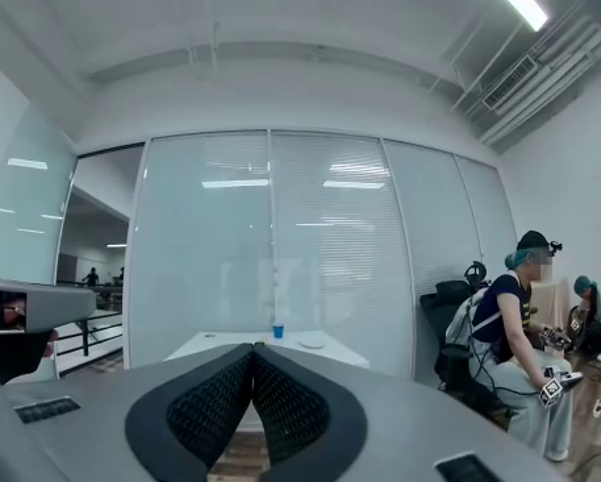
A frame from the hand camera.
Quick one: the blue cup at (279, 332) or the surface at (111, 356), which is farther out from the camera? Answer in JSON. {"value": "surface at (111, 356)"}
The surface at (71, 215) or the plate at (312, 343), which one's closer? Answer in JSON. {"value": "plate at (312, 343)"}
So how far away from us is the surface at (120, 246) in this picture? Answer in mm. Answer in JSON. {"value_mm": 1767}
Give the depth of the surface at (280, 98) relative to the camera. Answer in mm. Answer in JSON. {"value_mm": 1730}
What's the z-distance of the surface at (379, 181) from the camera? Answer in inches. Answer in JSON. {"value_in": 67.6}
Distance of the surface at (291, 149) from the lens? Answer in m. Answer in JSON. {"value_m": 1.606}
